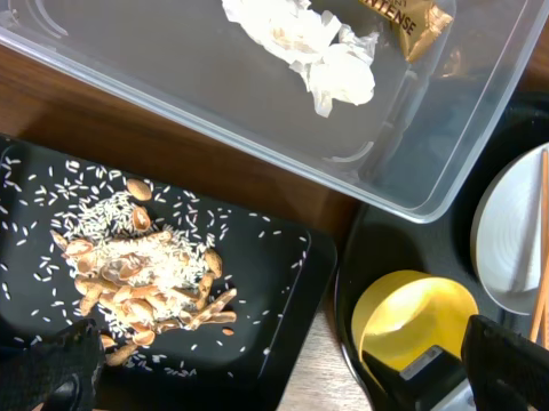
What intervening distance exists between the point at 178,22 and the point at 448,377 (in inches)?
11.74

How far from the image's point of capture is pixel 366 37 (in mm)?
274

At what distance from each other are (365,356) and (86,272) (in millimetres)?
241

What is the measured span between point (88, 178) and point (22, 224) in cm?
6.0

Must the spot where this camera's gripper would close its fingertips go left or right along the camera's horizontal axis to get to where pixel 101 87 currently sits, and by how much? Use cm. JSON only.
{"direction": "left", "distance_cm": 8.6}

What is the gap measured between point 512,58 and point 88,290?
34.6 centimetres

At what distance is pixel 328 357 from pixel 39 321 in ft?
0.856

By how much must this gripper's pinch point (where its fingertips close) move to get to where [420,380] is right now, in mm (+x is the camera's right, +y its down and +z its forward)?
(85, 71, 122)

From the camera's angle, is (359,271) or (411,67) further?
(359,271)

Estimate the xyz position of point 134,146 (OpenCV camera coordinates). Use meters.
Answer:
(-0.109, -0.046, 0.291)

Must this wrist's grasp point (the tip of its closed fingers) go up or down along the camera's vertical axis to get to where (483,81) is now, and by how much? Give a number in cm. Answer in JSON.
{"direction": "up", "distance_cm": 11.6}

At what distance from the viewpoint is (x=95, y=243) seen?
295mm

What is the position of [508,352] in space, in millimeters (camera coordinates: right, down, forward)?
(49, 31, 75)

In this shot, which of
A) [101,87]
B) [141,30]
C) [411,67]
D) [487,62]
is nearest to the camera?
[101,87]

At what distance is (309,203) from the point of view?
330 mm

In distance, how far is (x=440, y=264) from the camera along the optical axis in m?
0.370

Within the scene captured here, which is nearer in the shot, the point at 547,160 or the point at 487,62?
the point at 487,62

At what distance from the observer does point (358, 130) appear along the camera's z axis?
12.50 inches

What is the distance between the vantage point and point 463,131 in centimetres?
23.9

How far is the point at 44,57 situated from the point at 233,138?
3.92 inches

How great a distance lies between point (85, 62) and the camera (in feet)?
0.878

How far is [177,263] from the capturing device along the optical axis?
31.0 centimetres

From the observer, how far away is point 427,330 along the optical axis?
1.214 feet

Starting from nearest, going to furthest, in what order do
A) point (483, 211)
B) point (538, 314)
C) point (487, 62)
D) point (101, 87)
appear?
point (101, 87) < point (487, 62) < point (483, 211) < point (538, 314)

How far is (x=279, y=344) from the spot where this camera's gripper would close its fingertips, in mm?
270

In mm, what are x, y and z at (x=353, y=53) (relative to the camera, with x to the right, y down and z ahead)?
(56, -108, 260)

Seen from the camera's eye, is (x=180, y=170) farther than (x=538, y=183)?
No
